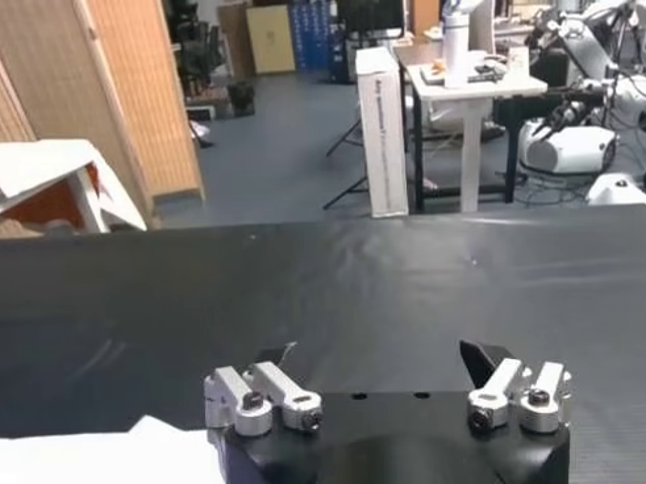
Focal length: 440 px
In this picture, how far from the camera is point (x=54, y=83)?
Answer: approx. 2.12 m
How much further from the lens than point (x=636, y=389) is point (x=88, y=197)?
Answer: approx. 0.97 m
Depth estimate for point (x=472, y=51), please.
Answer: approx. 1.99 m
